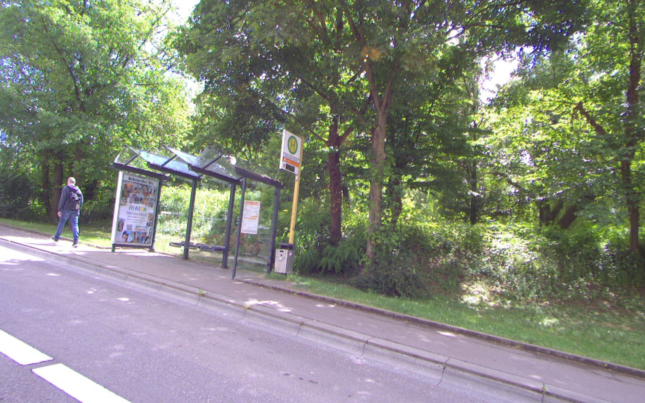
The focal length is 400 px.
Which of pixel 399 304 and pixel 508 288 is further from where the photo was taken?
pixel 508 288

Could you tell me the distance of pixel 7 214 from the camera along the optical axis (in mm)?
17977

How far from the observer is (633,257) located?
443 inches

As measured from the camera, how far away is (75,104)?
15922 mm

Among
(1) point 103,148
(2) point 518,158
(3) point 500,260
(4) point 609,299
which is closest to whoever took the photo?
(4) point 609,299

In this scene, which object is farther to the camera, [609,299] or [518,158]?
[518,158]

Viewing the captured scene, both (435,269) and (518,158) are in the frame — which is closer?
(435,269)

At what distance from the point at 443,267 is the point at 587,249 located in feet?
14.2

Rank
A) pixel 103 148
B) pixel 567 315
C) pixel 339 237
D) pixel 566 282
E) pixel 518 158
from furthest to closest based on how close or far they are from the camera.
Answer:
pixel 518 158, pixel 103 148, pixel 339 237, pixel 566 282, pixel 567 315

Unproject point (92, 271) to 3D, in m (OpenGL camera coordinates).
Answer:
(-4.80, -1.39, -8.03)

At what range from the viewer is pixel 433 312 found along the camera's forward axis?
7478 mm

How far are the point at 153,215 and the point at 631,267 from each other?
1372 centimetres

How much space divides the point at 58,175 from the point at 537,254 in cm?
2063

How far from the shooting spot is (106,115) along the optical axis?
50.0ft

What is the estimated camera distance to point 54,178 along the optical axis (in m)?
18.8

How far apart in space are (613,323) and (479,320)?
148 inches

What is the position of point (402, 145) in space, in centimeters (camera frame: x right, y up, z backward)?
(253, 169, -1277)

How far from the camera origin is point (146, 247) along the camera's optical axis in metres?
11.8

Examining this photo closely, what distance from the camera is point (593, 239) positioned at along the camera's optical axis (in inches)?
503

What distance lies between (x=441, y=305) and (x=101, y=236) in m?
13.0

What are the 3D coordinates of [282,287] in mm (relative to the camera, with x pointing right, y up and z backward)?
(-848, -1737, -8205)

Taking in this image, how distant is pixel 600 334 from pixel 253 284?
22.1 feet

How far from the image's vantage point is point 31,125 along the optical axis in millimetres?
15814
